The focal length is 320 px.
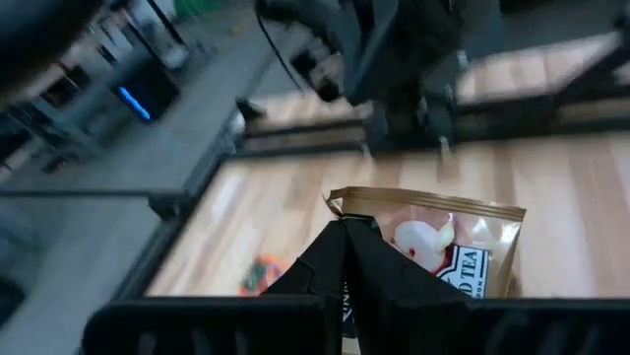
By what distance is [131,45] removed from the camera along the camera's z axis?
3.540 metres

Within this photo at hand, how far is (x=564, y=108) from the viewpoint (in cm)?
36.4

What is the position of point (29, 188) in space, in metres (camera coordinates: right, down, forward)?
(-3.192, 0.090, 3.496)

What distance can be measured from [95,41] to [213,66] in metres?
1.202

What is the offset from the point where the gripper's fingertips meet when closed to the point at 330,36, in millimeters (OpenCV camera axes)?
(-1, -115, 102)

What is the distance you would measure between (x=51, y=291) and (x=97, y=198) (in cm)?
87.6

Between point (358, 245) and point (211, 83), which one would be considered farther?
point (211, 83)

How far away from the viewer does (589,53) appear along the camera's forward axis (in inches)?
16.69

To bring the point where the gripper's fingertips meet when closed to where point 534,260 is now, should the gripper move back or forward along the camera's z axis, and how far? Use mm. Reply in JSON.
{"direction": "forward", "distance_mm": 185}

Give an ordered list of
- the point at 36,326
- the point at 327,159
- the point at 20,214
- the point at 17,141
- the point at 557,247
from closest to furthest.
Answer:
the point at 557,247
the point at 327,159
the point at 36,326
the point at 20,214
the point at 17,141

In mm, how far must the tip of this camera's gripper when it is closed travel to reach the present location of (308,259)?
36

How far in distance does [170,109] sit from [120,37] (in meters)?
1.020

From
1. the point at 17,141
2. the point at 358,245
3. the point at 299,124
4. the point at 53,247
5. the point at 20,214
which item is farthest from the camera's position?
the point at 17,141

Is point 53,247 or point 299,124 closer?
point 299,124

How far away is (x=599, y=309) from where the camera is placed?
0.035 m

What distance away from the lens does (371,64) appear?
0.168 meters

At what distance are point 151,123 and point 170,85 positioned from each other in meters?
0.460

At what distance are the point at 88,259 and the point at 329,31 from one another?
2.613 meters

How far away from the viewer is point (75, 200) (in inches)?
114.51

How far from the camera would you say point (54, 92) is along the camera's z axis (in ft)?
10.201

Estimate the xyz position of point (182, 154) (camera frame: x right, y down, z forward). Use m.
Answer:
(-1.100, -0.216, 2.604)

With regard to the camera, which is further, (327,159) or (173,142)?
(173,142)

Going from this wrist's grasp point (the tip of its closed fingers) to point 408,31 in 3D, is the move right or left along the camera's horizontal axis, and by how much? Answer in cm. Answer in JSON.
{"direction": "right", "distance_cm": 4.1}

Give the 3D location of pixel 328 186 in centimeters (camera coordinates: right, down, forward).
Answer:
(1.7, 0.9, 47.1)

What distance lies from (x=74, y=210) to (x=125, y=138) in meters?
0.946

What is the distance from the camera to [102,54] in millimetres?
3404

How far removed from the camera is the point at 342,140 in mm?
504
